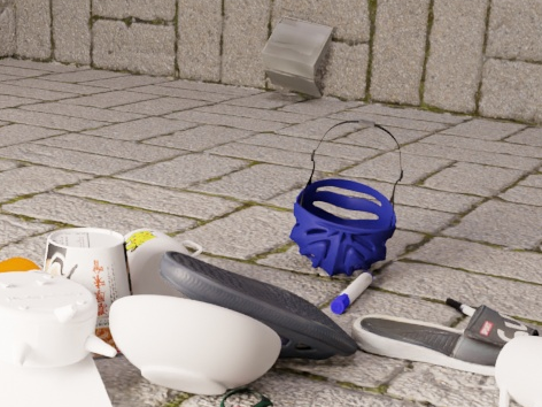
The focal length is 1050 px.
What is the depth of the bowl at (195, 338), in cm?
106.2
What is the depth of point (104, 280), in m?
1.138
